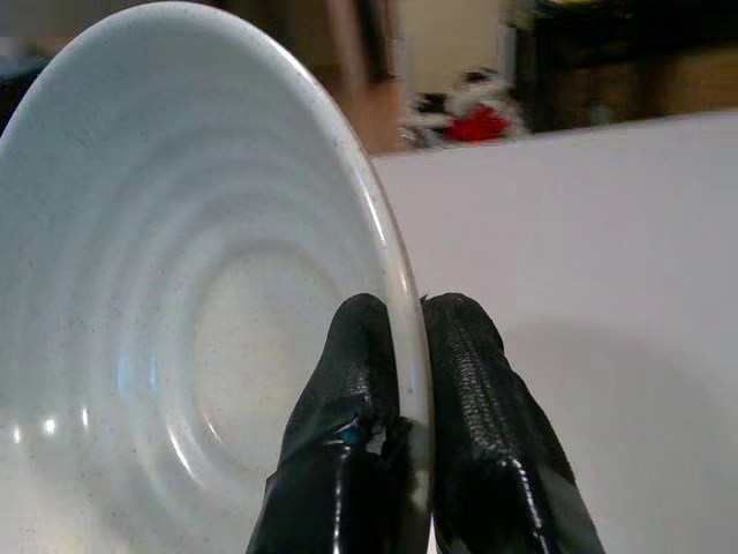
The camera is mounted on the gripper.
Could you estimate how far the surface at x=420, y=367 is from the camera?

Looks like 6.8 centimeters.

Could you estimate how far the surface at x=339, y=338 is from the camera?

Looks like 7.3 centimeters.

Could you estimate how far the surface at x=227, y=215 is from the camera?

Looks like 13.2 centimeters.

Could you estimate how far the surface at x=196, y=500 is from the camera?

Looks like 13.6 centimeters.

